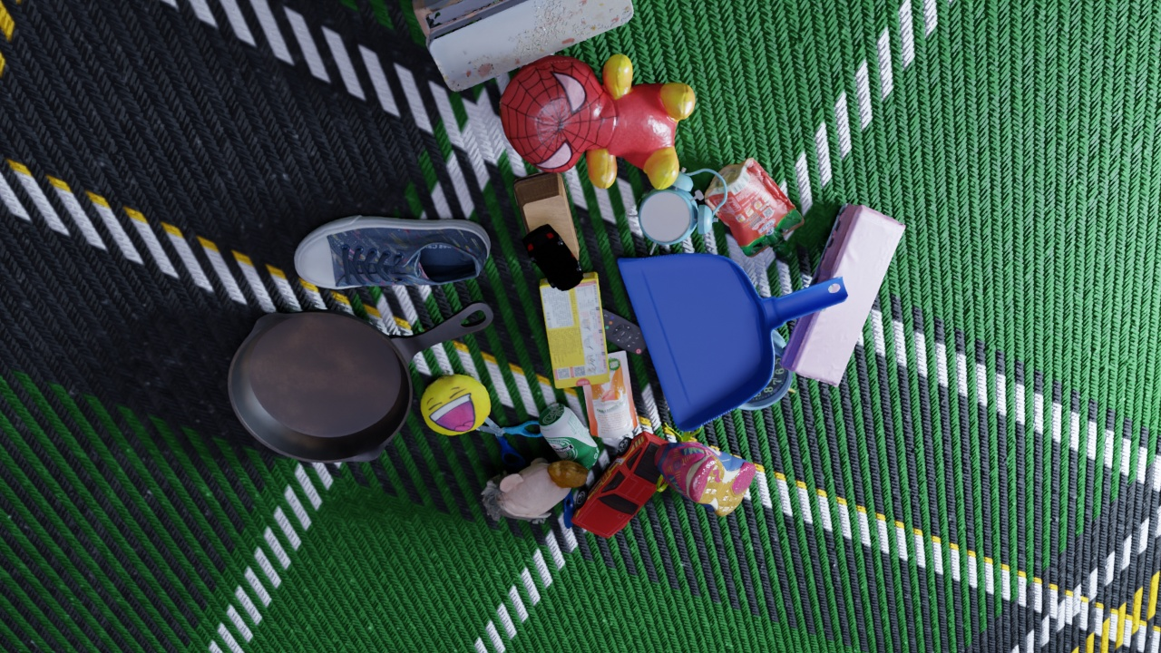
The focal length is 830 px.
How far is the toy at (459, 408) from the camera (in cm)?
112.6
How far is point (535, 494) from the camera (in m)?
1.134
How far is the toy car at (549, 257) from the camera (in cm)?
97.6
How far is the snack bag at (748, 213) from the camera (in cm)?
105.4
